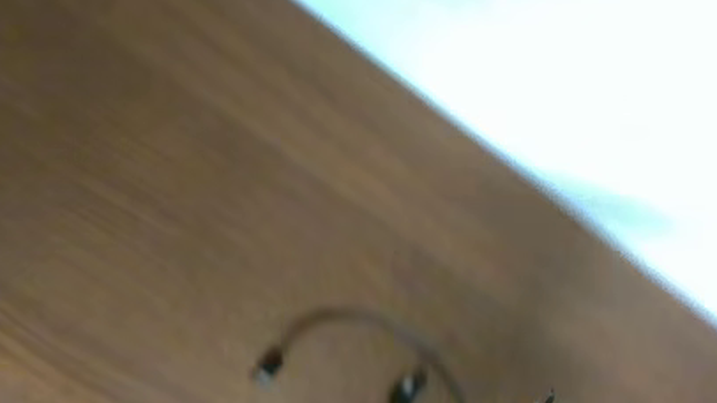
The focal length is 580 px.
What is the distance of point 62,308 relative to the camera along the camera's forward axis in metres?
0.43

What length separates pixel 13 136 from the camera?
17.26 inches

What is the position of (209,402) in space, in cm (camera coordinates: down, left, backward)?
(16.9, 12.6, -46.4)

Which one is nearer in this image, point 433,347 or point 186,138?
point 186,138

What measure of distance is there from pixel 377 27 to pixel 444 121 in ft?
0.44

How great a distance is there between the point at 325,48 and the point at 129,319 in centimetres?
33.6

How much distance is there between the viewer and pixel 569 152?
0.63 m

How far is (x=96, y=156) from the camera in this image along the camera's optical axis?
467 mm

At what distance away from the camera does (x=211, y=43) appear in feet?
1.79

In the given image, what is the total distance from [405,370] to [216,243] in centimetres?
22.2

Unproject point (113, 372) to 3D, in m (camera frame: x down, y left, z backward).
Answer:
(0.137, 0.196, -0.434)

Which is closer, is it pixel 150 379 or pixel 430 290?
pixel 150 379

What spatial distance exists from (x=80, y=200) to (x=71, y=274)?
0.205 feet

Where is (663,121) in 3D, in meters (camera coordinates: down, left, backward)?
(-0.070, -0.266, -0.546)

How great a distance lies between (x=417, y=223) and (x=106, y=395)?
0.34m

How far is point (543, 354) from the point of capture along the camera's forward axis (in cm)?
64.5

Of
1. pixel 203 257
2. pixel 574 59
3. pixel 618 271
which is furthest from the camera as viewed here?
pixel 618 271

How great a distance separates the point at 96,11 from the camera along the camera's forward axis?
1.633ft

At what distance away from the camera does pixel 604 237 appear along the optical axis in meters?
0.73

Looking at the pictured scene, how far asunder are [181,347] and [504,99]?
393 mm

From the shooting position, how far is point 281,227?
1.752 feet

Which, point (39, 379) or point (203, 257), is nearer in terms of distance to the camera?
point (39, 379)

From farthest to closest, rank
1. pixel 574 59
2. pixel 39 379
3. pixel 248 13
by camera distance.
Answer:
1. pixel 248 13
2. pixel 574 59
3. pixel 39 379
